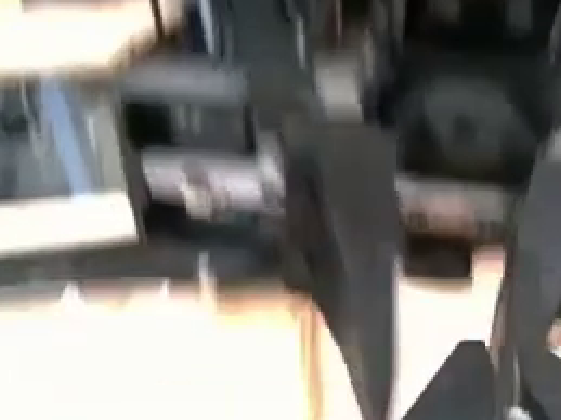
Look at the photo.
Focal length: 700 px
depth reading for the point at 81,202 ... 747 millimeters
camera range to the point at 150,195 ... 200 millimeters
farther from camera (the point at 520,152 vs the point at 92,161) ... The point at 92,161
